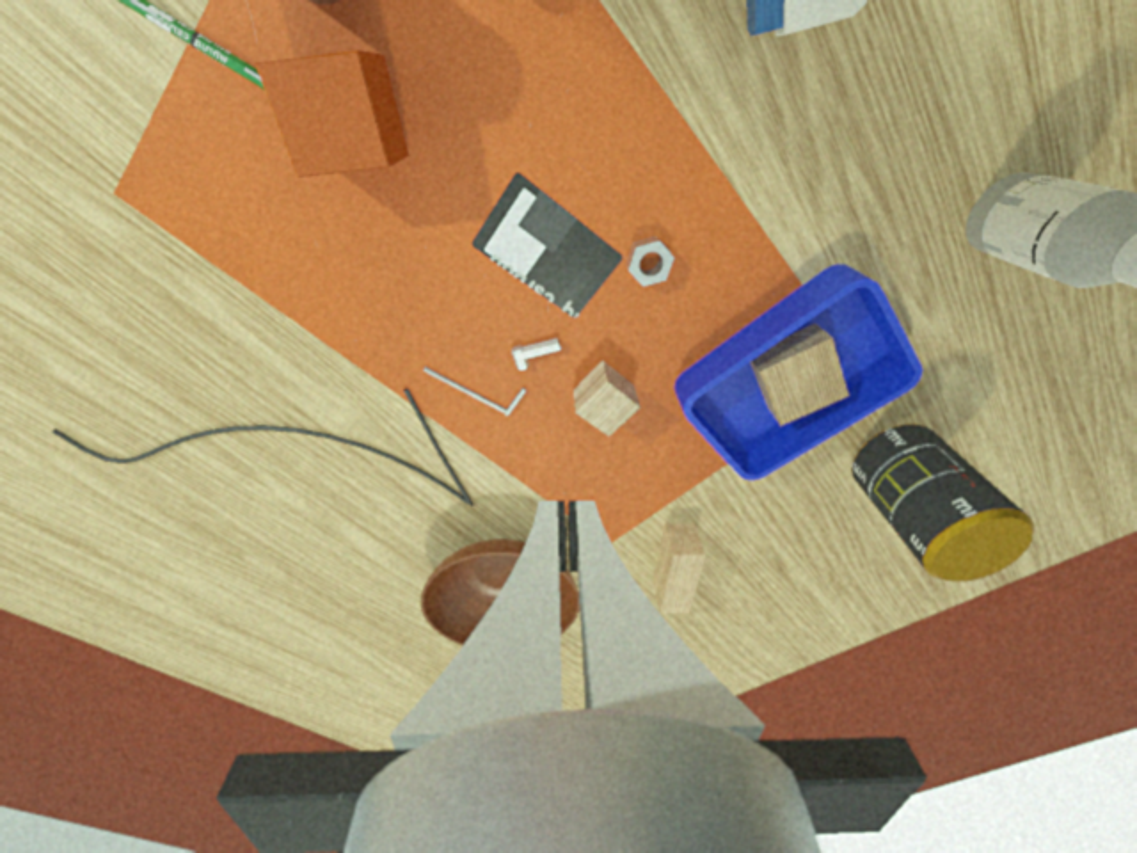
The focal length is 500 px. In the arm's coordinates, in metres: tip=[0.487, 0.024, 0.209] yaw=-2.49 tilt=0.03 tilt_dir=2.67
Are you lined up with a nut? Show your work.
Nut: pixel (658, 271)
Spot straight below the gripper: (550, 245)
Error right in the image ≈ 0.071 m
Error up in the image ≈ -0.013 m
Image right, in the arm's axes = (cos(yaw), sin(yaw)) = (cos(-2.49), sin(-2.49)) = (-0.795, -0.606)
Image up, in the arm's axes = (-sin(yaw), cos(yaw)) = (0.606, -0.795)
Move = error right · image right + error up · image up = 0.071 · (-0.795, -0.606) + (-0.013) · (0.606, -0.795) = (-0.064, -0.033) m
New position = tip + move = (0.487, 0.024) + (-0.064, -0.033) = (0.423, -0.009) m
Distance to move = √((-0.064)² + (-0.033)²) = 0.072 m
Lined up (within 0.02 m)? 0.072 ≥ 0.02, so no
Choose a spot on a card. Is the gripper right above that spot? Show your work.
Card: pixel (546, 246)
Spot straight below the gripper: (550, 245)
Error right in the image ≈ -0.002 m
Error up in the image ≈ 0.000 m
Image right, in the arm's axes = (cos(yaw), sin(yaw)) = (cos(-2.49), sin(-2.49)) = (-0.795, -0.606)
Image up, in the arm's axes = (-sin(yaw), cos(yaw)) = (0.606, -0.795)
Move = error right · image right + error up · image up = -0.002 · (-0.795, -0.606) + 0.000 · (0.606, -0.795) = (0.002, 0.001) m
New position = tip + move = (0.487, 0.024) + (0.002, 0.001) = (0.489, 0.025) m
Distance to move = √(0.002² + 0.001²) = 0.002 m
Lined up (within 0.02 m)? 0.002 < 0.02, so yes
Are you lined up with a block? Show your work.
Block: pixel (606, 398)
Spot straight below the gripper: (550, 245)
Error right in the image ≈ 0.039 m
Error up in the image ≈ -0.097 m
Image right, in the arm's axes = (cos(yaw), sin(yaw)) = (cos(-2.49), sin(-2.49)) = (-0.795, -0.606)
Image up, in the arm's axes = (-sin(yaw), cos(yaw)) = (0.606, -0.795)
Move = error right · image right + error up · image up = 0.039 · (-0.795, -0.606) + (-0.097) · (0.606, -0.795) = (-0.090, 0.053) m
New position = tip + move = (0.487, 0.024) + (-0.090, 0.053) = (0.397, 0.077) m
Distance to move = √((-0.090)² + 0.053²) = 0.104 m
Lined up (within 0.02 m)? 0.104 ≥ 0.02, so no
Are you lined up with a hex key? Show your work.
Hex key: pixel (533, 350)
Spot straight below the gripper: (550, 245)
Error right in the image ≈ -0.013 m
Error up in the image ≈ -0.071 m
Image right, in the arm's axes = (cos(yaw), sin(yaw)) = (cos(-2.49), sin(-2.49)) = (-0.795, -0.606)
Image up, in the arm's axes = (-sin(yaw), cos(yaw)) = (0.606, -0.795)
Move = error right · image right + error up · image up = -0.013 · (-0.795, -0.606) + (-0.071) · (0.606, -0.795) = (-0.033, 0.064) m
New position = tip + move = (0.487, 0.024) + (-0.033, 0.064) = (0.454, 0.088) m
Distance to move = √((-0.033)² + 0.064²) = 0.072 m
Lined up (within 0.02 m)? 0.072 ≥ 0.02, so no
